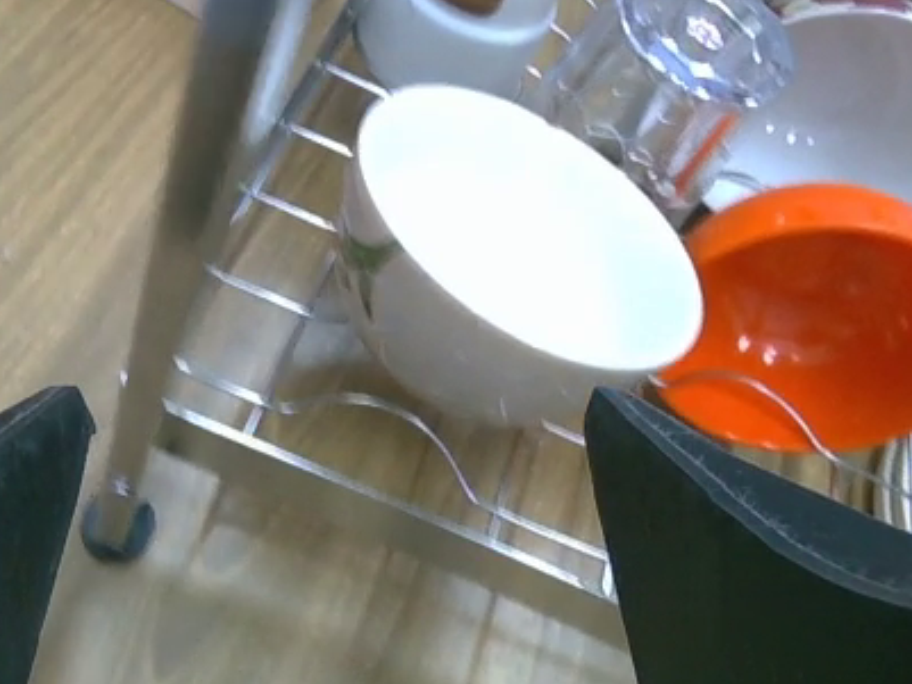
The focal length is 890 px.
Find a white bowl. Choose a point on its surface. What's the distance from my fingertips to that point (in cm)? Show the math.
Where the fingertips would meet: at (334, 412), depth ≈ 14.9 cm
White bowl: at (515, 278), depth ≈ 25.1 cm
Forward = object depth - fingertip depth = 25.1 - 14.9 = 10.2 cm
Right of the fingertips ≈ 4.7 cm
Down from the fingertips ≈ -2.5 cm
Straight-line distance = sqrt(forward^2 + right^2 + down^2) = sqrt(10.2^2 + 4.7^2 + (-2.5)^2) = 11.5 cm
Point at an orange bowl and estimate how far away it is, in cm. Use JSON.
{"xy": [849, 305], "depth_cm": 31.3}
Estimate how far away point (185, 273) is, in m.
0.147
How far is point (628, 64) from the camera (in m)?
0.297
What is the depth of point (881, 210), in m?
0.275
